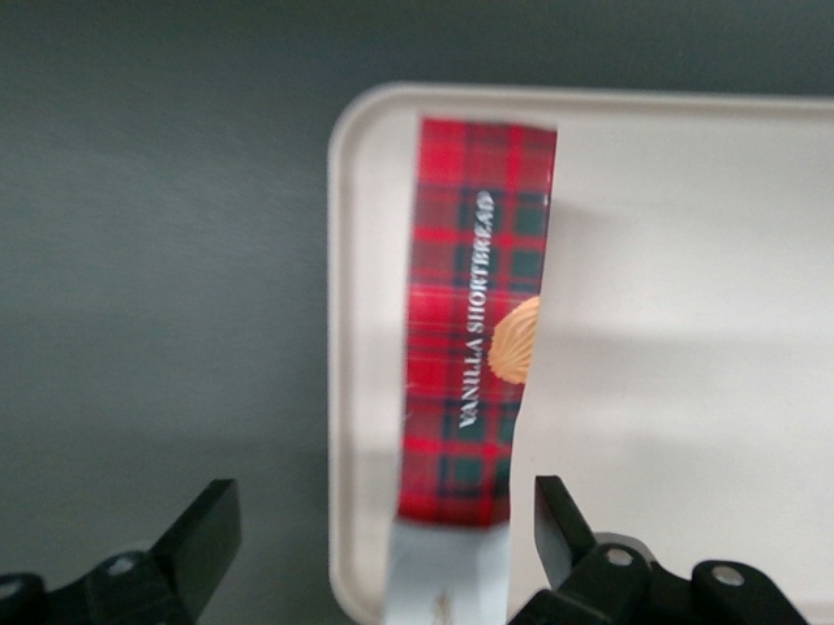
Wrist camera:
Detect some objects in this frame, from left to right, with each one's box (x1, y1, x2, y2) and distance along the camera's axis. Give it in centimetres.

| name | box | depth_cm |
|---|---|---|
| white plastic tray | [330, 86, 834, 624] | 25.8 |
| red plaid shortbread box | [397, 118, 556, 526] | 14.5 |

